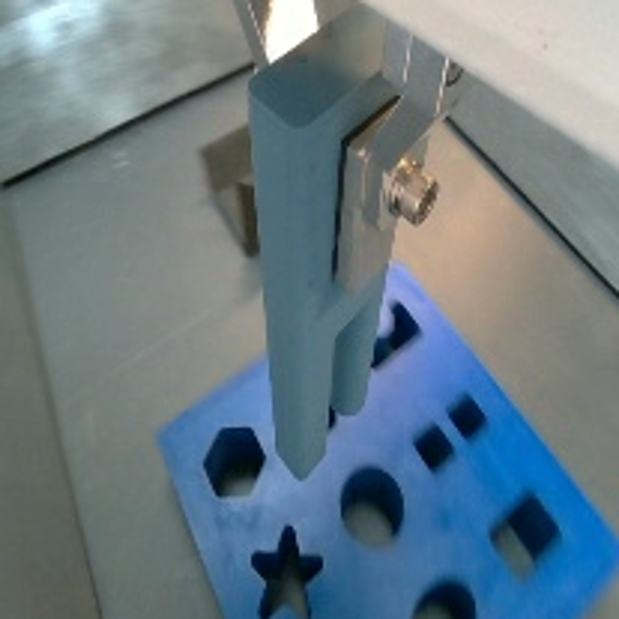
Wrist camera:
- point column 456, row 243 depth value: 19.2 in
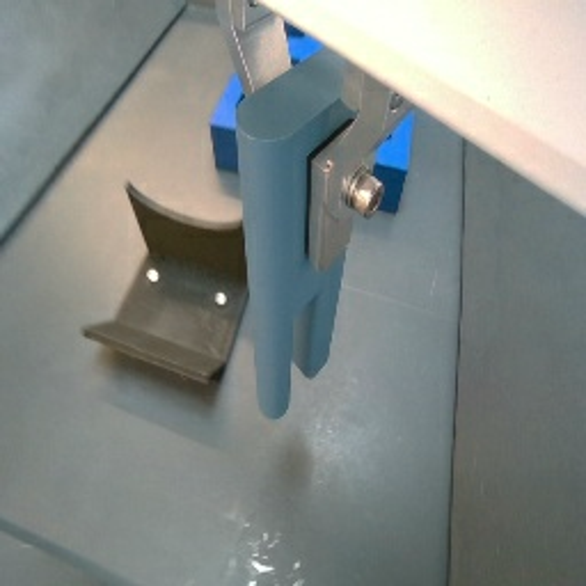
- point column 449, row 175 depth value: 17.6 in
